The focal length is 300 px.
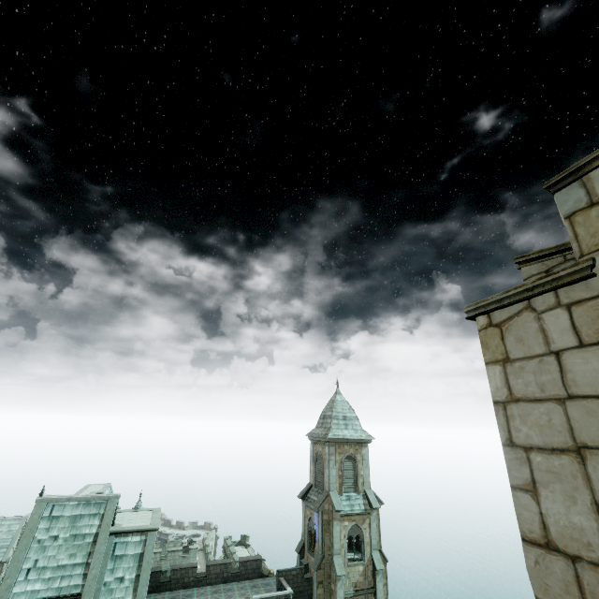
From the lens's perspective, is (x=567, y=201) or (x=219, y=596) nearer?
(x=567, y=201)

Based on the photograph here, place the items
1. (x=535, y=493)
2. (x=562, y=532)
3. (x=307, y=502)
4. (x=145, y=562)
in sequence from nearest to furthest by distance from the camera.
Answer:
(x=562, y=532)
(x=535, y=493)
(x=145, y=562)
(x=307, y=502)

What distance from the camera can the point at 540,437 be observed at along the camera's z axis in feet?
7.92

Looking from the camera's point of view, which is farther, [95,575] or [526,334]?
[95,575]

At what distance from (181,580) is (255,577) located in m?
7.08

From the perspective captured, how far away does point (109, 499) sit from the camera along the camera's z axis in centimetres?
2419

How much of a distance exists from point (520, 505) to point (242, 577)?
125 feet

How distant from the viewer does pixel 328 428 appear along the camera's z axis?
33.2 meters

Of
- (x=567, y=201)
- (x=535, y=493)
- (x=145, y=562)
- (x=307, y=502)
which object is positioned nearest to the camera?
(x=535, y=493)

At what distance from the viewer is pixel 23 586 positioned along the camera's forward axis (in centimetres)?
1966

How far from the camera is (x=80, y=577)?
20.8 meters

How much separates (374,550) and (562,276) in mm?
36415

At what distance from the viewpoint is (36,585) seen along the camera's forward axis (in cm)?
1986

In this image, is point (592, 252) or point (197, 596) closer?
point (592, 252)

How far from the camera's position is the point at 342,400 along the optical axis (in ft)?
117

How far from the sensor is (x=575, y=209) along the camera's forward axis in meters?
2.46

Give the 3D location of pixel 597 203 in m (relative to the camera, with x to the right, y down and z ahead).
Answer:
(2.33, -0.75, 2.34)

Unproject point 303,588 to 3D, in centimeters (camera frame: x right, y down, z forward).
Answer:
(40, 2719, 2820)

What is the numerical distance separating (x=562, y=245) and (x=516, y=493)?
2668mm

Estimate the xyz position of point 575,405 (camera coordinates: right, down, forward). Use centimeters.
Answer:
(207, 80, 225)

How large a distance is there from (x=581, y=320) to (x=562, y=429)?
0.84 m

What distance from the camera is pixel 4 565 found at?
5703cm

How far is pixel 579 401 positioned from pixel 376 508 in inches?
1374
